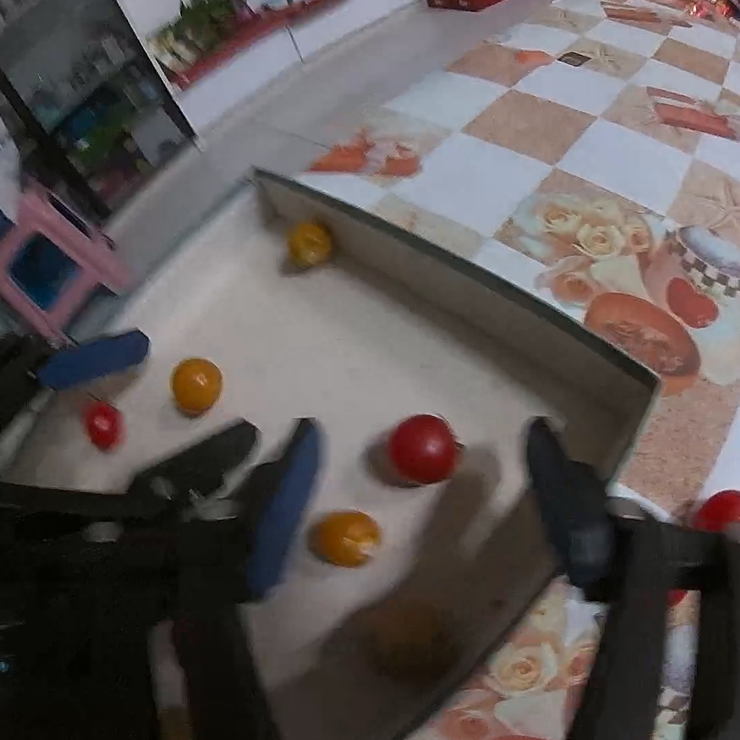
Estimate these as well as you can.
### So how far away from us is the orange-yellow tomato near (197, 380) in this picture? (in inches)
It's about 6.1 in away.

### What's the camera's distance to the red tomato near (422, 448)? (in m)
I'd estimate 0.124 m.

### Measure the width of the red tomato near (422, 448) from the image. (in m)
0.021 m or so.

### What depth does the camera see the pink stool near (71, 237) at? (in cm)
88.9 cm from the camera.

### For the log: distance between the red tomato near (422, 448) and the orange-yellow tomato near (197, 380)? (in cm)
Close to 9.9 cm.

